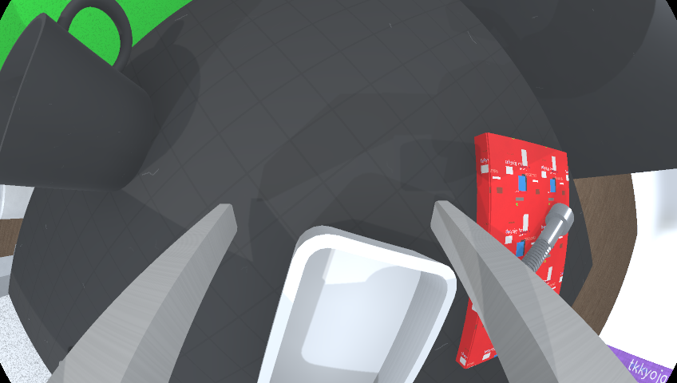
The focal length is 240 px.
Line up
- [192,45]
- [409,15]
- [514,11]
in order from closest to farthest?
[192,45] < [409,15] < [514,11]

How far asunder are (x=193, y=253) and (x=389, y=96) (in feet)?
0.461

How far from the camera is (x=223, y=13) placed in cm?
13.1

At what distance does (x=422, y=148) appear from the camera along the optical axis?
0.146 metres

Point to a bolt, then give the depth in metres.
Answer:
[549, 235], 0.125 metres

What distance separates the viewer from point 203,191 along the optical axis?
127 mm

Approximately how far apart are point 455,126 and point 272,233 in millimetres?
142

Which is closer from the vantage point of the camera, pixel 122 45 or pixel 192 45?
pixel 122 45

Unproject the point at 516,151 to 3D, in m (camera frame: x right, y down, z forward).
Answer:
(0.135, -0.031, 0.142)

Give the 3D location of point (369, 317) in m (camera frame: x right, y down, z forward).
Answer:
(0.019, 0.080, 0.134)

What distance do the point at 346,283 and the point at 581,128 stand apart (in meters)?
0.516

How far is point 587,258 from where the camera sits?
17.8 cm

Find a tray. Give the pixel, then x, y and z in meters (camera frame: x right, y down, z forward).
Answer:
(355, 311), at (0.011, 0.074, 0.133)

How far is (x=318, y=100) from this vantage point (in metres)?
0.138

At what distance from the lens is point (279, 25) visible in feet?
0.448

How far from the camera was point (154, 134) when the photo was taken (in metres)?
0.123

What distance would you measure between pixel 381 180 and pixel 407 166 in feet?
0.066

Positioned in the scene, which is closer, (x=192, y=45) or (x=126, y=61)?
(x=126, y=61)

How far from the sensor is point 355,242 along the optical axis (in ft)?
0.335

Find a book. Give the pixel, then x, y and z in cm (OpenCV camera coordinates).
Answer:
(515, 216), at (13.0, 1.8, 13.9)
